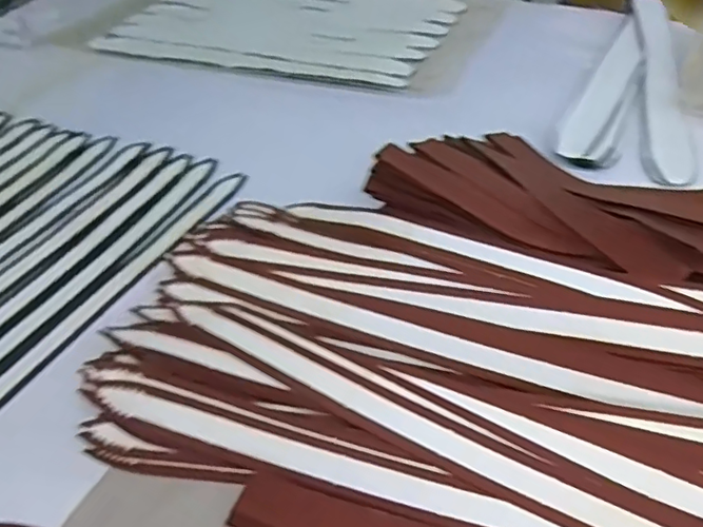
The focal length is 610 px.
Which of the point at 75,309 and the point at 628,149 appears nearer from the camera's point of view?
the point at 75,309

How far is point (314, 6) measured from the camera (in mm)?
1452

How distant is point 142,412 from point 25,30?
1.11 metres

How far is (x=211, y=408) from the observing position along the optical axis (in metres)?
0.49

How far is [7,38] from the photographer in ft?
4.24

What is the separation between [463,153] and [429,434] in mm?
391

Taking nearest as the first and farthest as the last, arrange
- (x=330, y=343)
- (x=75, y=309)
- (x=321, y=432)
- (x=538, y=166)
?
(x=321, y=432)
(x=330, y=343)
(x=75, y=309)
(x=538, y=166)

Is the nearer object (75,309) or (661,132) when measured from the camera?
(75,309)

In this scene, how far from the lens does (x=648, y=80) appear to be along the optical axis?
0.87m

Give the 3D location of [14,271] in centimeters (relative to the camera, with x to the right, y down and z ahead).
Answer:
(-35.1, 1.2, 69.7)

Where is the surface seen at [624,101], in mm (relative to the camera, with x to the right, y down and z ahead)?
(374, -219, 821)

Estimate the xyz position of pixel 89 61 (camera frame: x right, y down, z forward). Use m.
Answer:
(-0.407, -0.314, 1.061)

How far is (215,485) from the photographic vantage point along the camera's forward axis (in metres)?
0.46

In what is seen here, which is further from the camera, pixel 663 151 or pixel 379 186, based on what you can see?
pixel 663 151

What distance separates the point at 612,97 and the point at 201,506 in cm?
71.9

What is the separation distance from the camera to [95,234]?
2.410 feet

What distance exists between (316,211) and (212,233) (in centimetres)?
11.1

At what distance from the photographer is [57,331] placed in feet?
2.03

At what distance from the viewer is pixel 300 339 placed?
54.8 centimetres

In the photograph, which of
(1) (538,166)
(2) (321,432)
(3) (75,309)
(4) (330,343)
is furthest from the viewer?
(1) (538,166)

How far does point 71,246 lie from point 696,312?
2.102 ft

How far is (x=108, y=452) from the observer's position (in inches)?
19.18

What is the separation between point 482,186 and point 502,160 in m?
0.08
